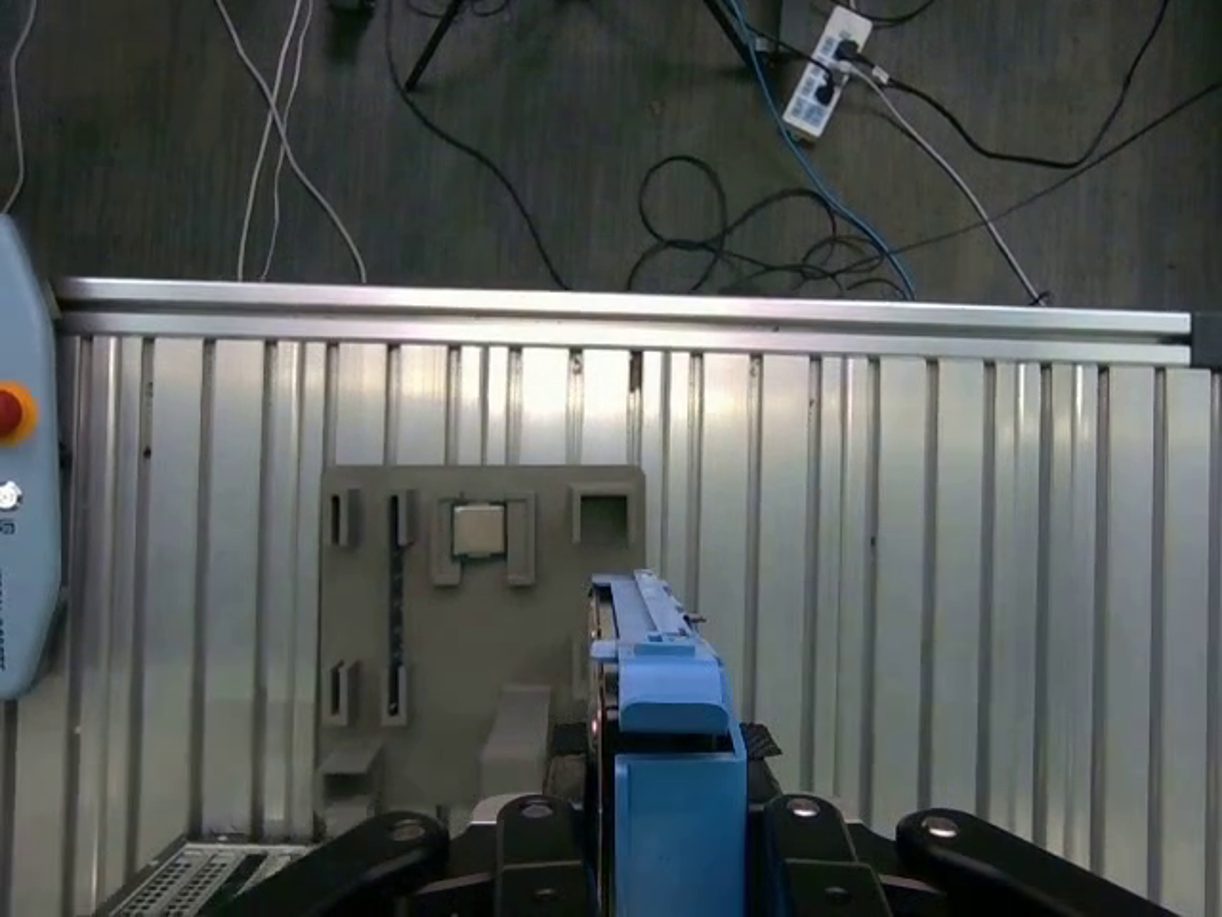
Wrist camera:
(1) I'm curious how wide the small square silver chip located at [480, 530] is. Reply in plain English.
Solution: Close to 3.2 cm.
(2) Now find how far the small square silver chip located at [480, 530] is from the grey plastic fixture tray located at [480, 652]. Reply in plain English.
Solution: The distance is about 7.9 cm.
